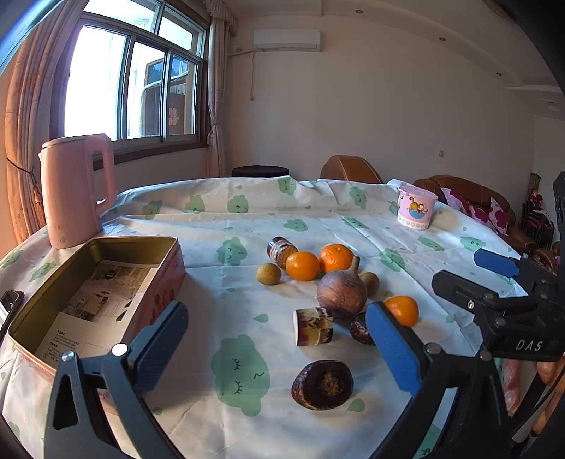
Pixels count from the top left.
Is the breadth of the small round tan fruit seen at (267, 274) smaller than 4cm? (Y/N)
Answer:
Y
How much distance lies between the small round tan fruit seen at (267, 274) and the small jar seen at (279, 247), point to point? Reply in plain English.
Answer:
The small round tan fruit seen at (267, 274) and the small jar seen at (279, 247) sit about 43mm from each other.
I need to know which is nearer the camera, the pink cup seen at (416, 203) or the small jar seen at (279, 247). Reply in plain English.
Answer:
In this photo, of the pink cup seen at (416, 203) and the small jar seen at (279, 247), the one closer to the camera is the small jar.
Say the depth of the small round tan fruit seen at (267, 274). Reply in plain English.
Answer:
The small round tan fruit seen at (267, 274) has a depth from the camera of 236mm.
